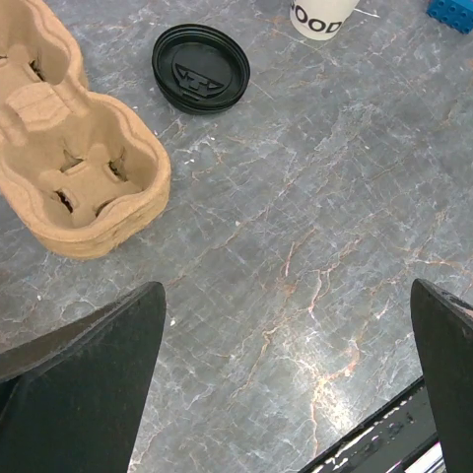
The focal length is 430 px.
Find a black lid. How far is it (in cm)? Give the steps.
Pixel: (199, 59)
Edge pixels: (154, 69), (249, 69)
Span in pixels = 249 - 154 = 95 px
Physical span ≈ 9.2 cm
Distance = focal length × physical span / span in pixels = 430 × 9.2 / 95 = 41.6 cm
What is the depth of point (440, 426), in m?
0.12
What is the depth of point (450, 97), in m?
0.52
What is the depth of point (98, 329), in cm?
10.0
